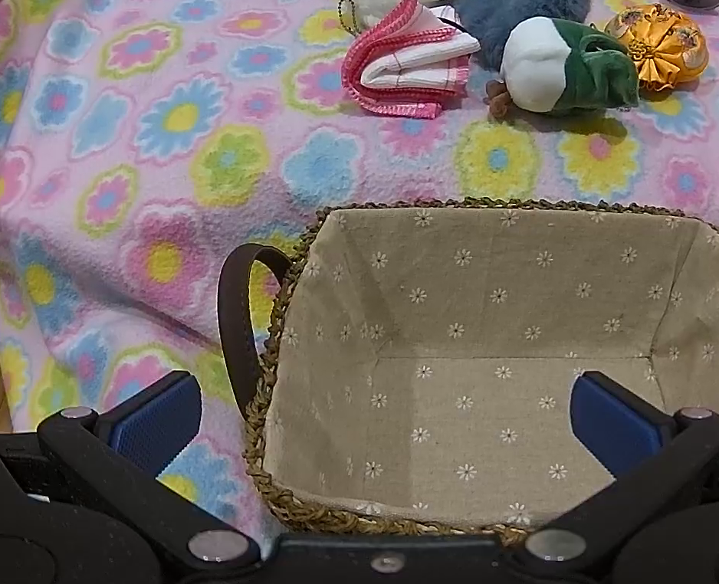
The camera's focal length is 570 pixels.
Query: Camera-to-point <149, 157> range? Tell me briefly.
Result: That's 34.0 cm.
Query: Please tell me the depth of point <706, 273> as seen from the camera. Tell me briefly.
Result: 27.3 cm, roughly.
Query: Which is nearer to us in this shot, point <248, 236> or point <546, 490>? Tell me briefly.
Result: That's point <546, 490>.
Query: Compute the depth of point <540, 187> in camera coordinates. Tell me briefly.
Result: Looks like 30.4 cm.
Query: How far into the scene is point <329, 431>, counting from the camera? Tell me briefly.
Result: Approximately 25.9 cm.
